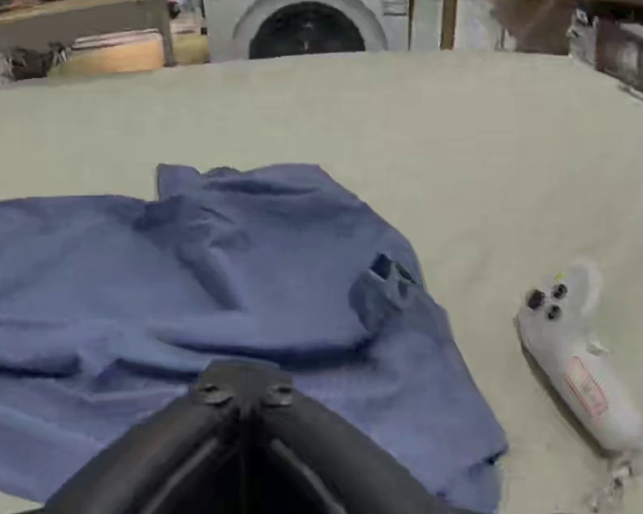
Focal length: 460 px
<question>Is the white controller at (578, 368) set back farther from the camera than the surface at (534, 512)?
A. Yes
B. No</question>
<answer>A.</answer>
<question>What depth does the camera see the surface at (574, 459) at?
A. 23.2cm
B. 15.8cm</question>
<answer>A.</answer>
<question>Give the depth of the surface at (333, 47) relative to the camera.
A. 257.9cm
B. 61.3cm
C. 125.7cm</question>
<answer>C.</answer>
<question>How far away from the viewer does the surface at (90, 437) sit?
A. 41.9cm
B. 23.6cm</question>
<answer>B.</answer>
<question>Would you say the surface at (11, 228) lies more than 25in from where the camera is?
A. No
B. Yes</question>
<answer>A.</answer>
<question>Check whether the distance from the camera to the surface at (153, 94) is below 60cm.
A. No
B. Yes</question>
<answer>A.</answer>
